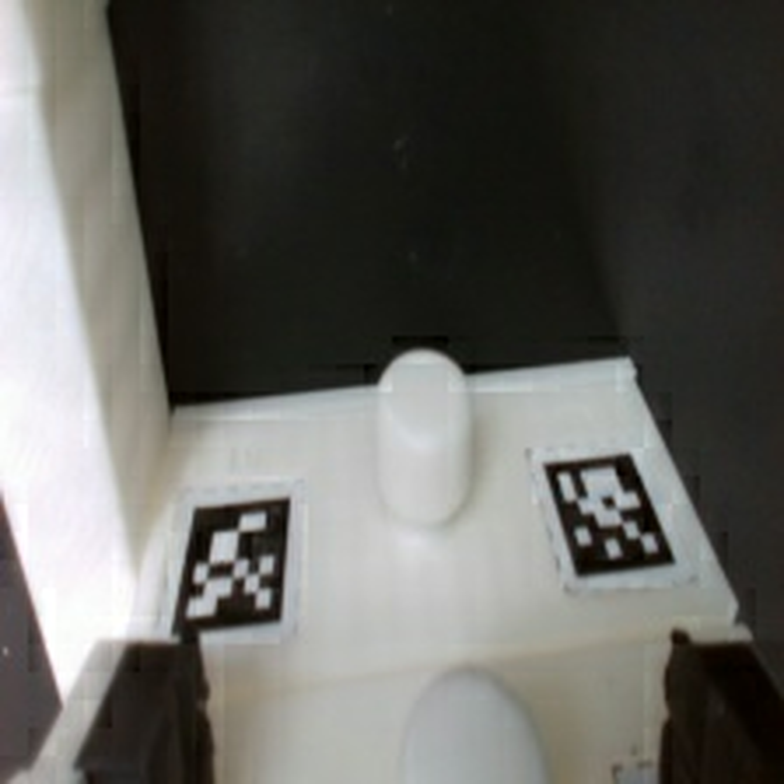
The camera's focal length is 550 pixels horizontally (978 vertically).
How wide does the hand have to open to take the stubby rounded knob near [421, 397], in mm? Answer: 17
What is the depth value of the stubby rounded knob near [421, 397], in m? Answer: 0.106
